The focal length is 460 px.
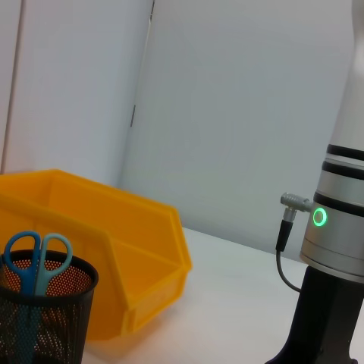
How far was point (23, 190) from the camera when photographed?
0.551 meters

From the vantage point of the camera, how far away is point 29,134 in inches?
22.82

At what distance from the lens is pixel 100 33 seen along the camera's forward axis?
0.697 m

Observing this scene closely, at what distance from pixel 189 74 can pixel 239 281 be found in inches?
15.84

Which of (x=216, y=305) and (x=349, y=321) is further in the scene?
(x=216, y=305)

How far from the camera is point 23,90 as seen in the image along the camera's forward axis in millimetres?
546

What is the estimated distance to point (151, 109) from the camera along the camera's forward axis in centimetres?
90.1

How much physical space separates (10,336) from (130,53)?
616 millimetres

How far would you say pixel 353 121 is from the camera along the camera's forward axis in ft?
1.056

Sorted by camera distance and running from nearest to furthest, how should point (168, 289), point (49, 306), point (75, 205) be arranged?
point (49, 306) < point (168, 289) < point (75, 205)

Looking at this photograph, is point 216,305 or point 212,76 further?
point 212,76

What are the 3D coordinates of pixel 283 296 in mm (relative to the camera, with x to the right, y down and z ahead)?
(142, 161, 658)

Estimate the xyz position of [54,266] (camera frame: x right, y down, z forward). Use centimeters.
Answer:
(-10.8, 7.1, 38.7)

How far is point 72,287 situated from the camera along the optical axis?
1.261 feet

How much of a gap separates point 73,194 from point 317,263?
1.125 feet

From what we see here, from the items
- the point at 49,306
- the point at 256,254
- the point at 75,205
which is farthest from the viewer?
the point at 256,254

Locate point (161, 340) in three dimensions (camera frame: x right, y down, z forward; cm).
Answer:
(-2.2, 16.5, 48.0)

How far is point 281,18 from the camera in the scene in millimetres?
804

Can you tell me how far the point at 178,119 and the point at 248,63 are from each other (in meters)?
0.165

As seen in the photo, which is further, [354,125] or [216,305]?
[216,305]

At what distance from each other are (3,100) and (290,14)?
515 millimetres

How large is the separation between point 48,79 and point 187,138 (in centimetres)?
34.9

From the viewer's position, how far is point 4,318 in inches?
12.46
